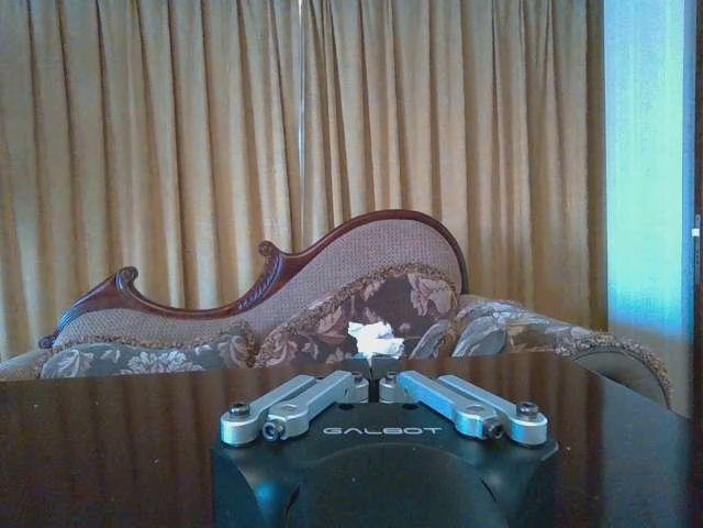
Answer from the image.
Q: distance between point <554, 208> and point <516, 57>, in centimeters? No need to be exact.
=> 84
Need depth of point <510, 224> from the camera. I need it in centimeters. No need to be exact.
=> 238
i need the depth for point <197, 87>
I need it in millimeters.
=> 2168
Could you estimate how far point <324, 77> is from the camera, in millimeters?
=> 2227
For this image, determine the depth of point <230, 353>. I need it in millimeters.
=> 1493
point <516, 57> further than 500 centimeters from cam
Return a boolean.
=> False
